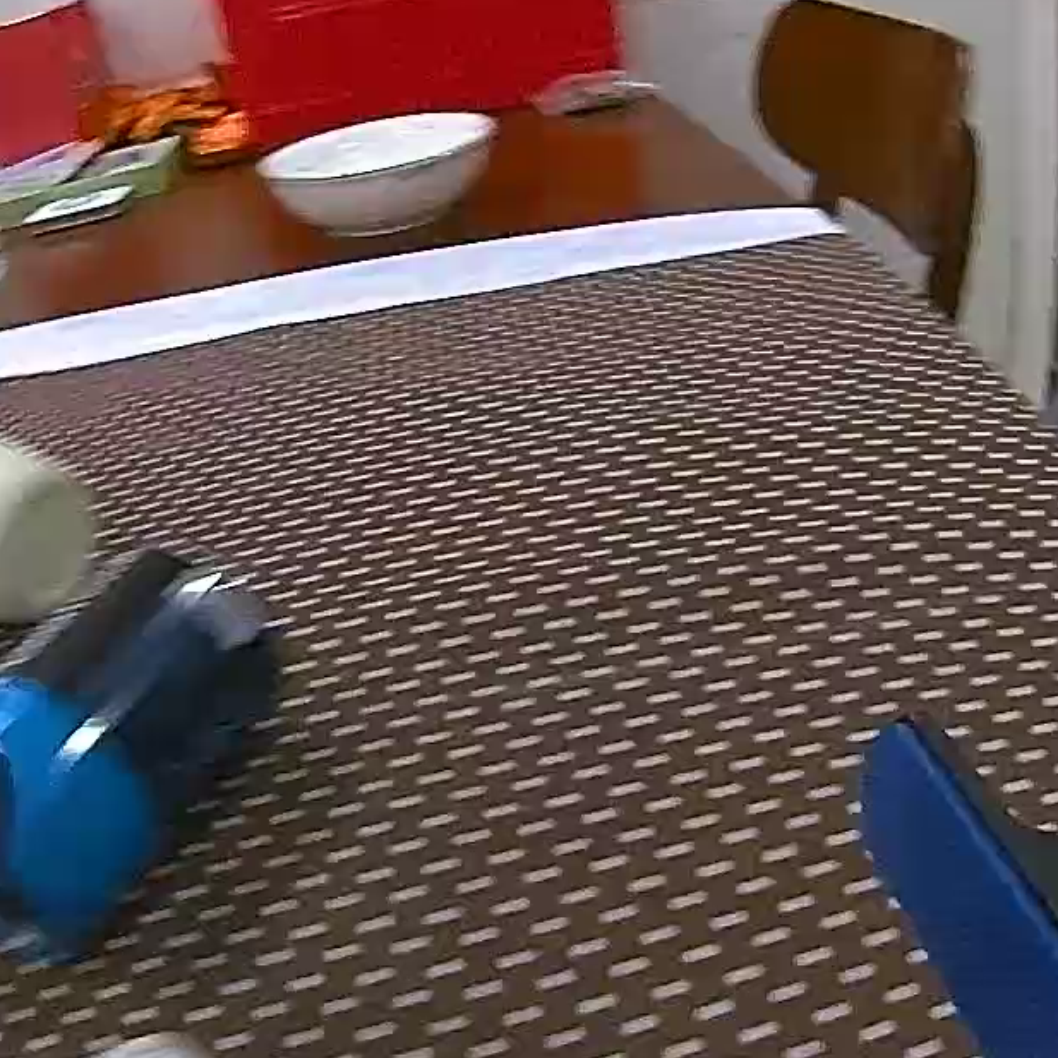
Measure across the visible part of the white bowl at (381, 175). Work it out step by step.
Actual size ≈ 15.0 cm
Edge pixels: (280, 199), (488, 152)
Size in the image = √((488 − 280)² + (199 − 152)²) = 213 px
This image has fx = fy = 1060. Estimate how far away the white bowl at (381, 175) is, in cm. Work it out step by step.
Depth = focal length × actual size ÷ size in the image = 1060 × 15.0 ÷ 213 = 74.6 cm
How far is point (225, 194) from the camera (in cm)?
94.2
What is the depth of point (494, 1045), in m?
0.211
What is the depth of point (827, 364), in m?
0.460
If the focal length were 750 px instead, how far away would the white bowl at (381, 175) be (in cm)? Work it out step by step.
Depth = focal length × actual size ÷ size in the image = 750 × 15.0 ÷ 213 = 52.8 cm
